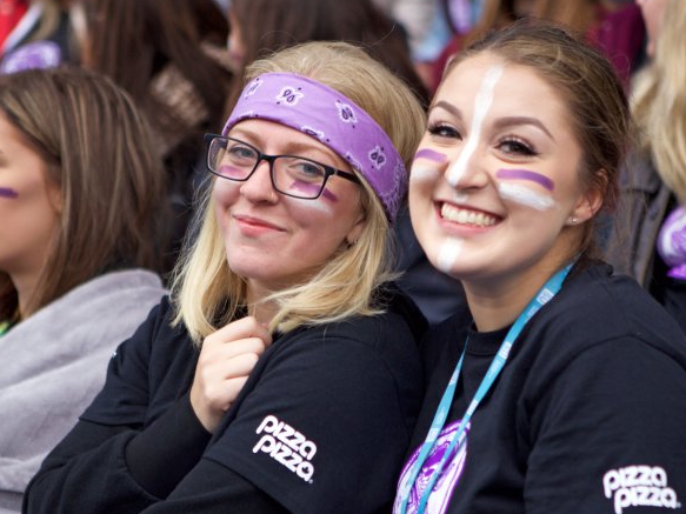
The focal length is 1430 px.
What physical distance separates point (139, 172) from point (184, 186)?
938 millimetres

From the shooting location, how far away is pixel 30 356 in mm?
3149

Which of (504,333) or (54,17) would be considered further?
(54,17)

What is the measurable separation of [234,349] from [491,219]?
483mm

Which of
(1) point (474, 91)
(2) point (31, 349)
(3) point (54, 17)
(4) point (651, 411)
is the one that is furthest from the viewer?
(3) point (54, 17)

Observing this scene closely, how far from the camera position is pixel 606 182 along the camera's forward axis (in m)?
2.19

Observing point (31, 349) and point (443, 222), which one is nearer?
point (443, 222)

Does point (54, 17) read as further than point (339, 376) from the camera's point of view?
Yes

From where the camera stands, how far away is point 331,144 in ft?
7.78

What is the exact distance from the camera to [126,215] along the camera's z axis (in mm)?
3354

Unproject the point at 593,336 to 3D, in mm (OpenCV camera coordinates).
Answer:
(336, 107, 1901)

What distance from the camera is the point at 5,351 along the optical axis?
10.5 feet

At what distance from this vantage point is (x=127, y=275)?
3.27 metres

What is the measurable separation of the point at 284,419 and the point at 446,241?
0.36 meters

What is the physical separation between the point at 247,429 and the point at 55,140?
1.45 metres

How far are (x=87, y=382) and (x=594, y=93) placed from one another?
4.54 ft

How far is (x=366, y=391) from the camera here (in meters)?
2.17

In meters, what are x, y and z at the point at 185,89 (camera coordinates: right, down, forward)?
(-0.51, -0.54, 4.66)

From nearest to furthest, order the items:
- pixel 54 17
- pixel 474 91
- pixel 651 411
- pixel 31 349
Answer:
pixel 651 411 < pixel 474 91 < pixel 31 349 < pixel 54 17

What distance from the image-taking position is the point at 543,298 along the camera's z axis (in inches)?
82.3

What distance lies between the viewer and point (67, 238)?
3.30m

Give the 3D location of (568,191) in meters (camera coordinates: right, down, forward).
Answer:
(0.34, -0.10, 2.12)

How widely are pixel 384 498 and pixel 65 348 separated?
4.01ft
